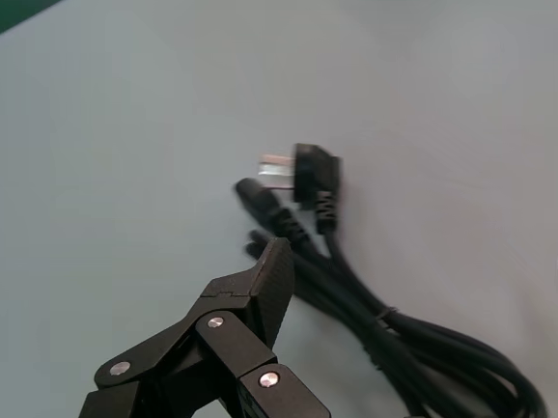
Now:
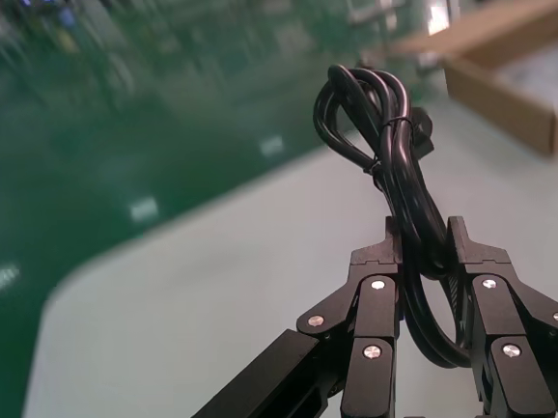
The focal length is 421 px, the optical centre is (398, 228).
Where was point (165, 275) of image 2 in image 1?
out of view
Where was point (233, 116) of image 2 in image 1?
out of view
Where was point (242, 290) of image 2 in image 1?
[51, 119]
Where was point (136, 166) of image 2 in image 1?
out of view
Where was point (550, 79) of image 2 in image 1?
out of view
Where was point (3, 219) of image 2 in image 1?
out of view
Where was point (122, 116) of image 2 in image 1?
out of view
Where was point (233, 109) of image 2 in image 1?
out of view
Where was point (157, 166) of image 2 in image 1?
out of view
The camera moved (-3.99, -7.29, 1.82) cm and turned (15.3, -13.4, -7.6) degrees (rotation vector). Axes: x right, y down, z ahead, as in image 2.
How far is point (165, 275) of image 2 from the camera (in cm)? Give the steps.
In image 1: out of view, so can't triangulate
Depth by eye ≈ 41.1 cm
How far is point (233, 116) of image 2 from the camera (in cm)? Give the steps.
In image 1: out of view, so can't triangulate
Depth by eye ≈ 230.0 cm
